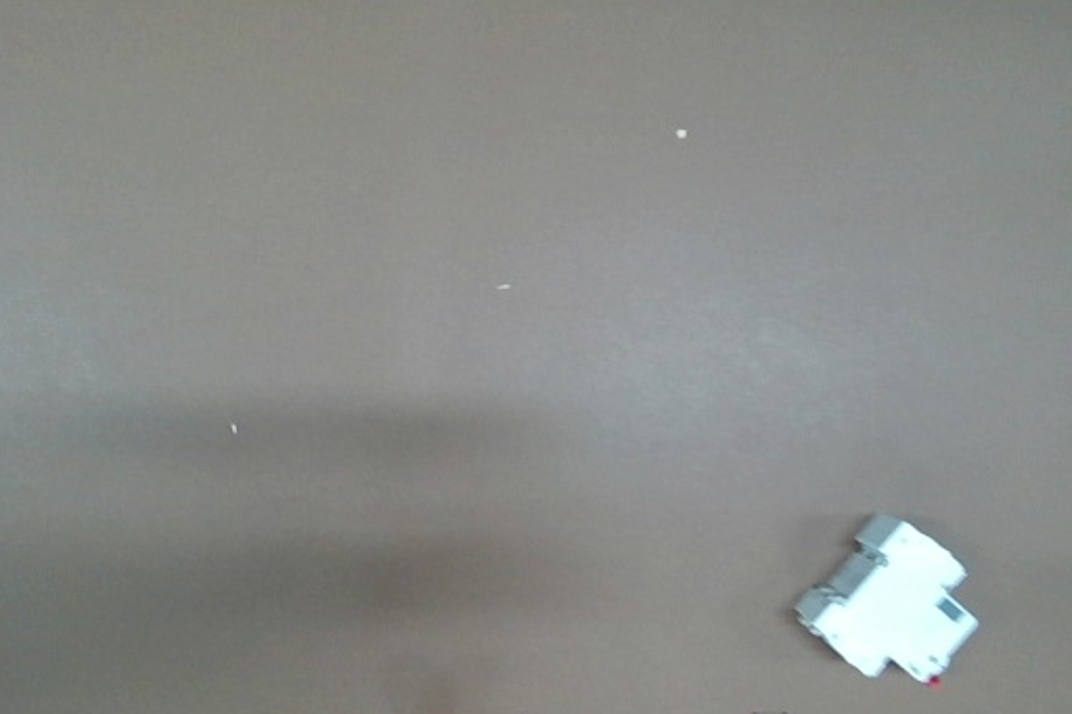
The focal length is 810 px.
How wide is the white plastic circuit breaker, for grasping purposes in centimeters? Return JSON.

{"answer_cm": 7.1}

What distance separates the white plastic circuit breaker from the camera in centimeters? Return JSON.

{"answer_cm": 42.0}

